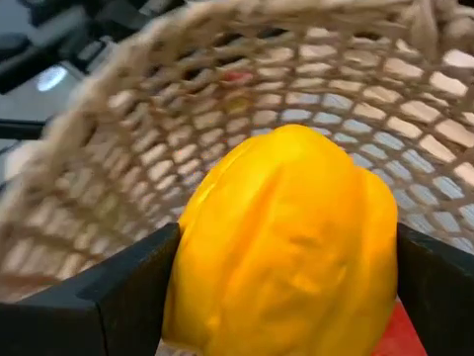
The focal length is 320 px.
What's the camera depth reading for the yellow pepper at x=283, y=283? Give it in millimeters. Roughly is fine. around 82 mm
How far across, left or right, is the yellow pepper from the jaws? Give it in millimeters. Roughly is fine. 3 mm left
